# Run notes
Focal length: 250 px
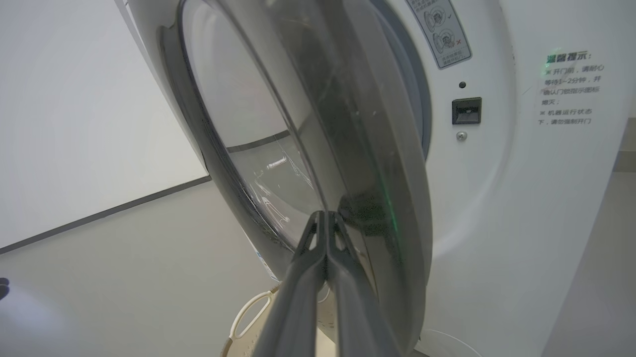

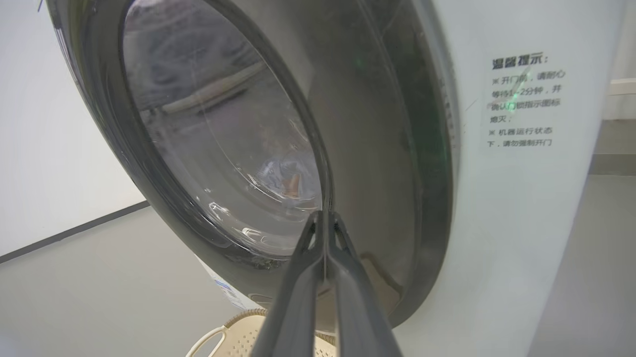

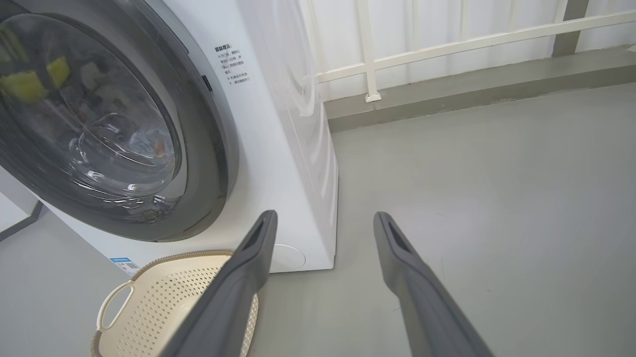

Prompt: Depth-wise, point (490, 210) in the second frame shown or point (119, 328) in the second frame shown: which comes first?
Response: point (490, 210) in the second frame shown

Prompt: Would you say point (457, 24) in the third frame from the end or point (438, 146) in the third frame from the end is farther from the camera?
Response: point (438, 146) in the third frame from the end

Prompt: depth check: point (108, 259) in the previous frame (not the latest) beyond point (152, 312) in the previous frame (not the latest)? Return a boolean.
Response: true

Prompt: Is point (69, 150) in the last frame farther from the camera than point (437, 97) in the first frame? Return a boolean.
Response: true

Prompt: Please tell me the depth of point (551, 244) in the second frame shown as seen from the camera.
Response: approximately 4.4 in

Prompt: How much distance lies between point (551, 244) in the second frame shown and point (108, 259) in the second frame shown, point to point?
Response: approximately 51.8 in

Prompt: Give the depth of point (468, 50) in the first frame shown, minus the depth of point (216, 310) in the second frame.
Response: -18.7 in

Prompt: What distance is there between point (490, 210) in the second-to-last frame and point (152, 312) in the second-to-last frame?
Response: approximately 34.4 in

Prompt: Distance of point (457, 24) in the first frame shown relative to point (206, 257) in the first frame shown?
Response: approximately 35.9 in

